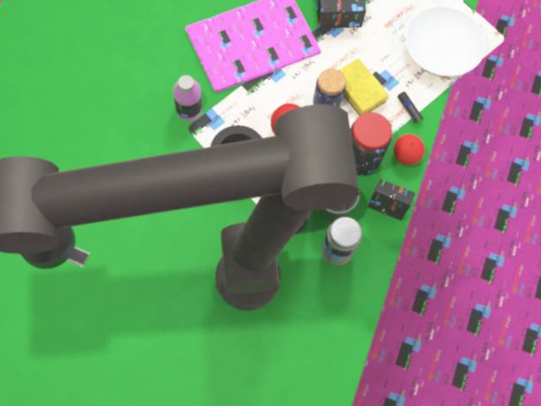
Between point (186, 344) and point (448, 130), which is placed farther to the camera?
point (448, 130)

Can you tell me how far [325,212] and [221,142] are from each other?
0.822ft

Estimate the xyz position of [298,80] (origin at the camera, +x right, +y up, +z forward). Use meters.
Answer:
(0.060, 0.259, 1.657)

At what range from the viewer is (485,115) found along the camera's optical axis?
8.118 ft

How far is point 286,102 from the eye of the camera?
1638 millimetres

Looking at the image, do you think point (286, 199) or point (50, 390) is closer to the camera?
point (286, 199)

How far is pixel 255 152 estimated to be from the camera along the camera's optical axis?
3.110 feet

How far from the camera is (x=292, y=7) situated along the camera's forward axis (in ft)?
5.600

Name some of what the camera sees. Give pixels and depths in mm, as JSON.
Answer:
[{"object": "sponge", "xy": [362, 87], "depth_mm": 1625}, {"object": "bottle", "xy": [188, 99], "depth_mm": 1532}, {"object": "jar", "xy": [330, 87], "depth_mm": 1548}, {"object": "book", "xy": [252, 41], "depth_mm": 1673}]

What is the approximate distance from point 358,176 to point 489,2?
132.5cm

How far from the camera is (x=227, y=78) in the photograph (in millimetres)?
1640

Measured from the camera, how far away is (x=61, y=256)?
44.81 inches

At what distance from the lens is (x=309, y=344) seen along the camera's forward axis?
146.7 cm

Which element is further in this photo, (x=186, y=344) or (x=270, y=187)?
(x=186, y=344)

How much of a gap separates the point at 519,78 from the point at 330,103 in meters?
1.179

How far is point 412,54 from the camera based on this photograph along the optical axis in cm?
165.9

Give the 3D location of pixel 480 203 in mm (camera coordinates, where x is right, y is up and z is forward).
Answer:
(633, -3, 2371)

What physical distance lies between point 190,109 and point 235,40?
8.28 inches
